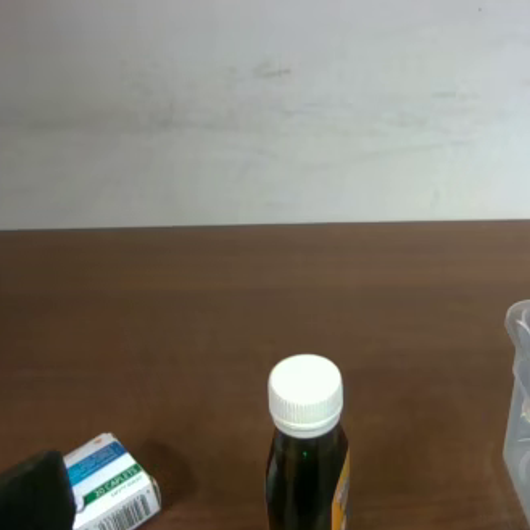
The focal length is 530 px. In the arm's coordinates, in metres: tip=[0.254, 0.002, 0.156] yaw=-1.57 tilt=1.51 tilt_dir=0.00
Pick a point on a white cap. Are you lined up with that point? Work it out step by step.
White cap: pixel (305, 392)
Going straight down, the gripper lands: below the picture
Error right in the picture ~ -0.008 m
Error up in the picture ~ 0.095 m
Picture right, in the arm's axes = (cos(yaw), sin(yaw)) = (cos(-1.57), sin(-1.57)) = (0.001, -1.000)
Picture up, in the arm's axes = (-sin(yaw), cos(yaw)) = (1.000, 0.001)
Move = error right * picture right + error up * picture up = -0.008 * (0.001, -1.000) + 0.095 * (1.000, 0.001) = (0.095, 0.008) m
New position = tip + move = (0.254, 0.002) + (0.095, 0.008) = (0.349, 0.010) m
Distance to move = sqrt(0.095**2 + 0.008**2) = 0.095 m
Lined up (within 0.02 m)? 0.095 >= 0.02, so no
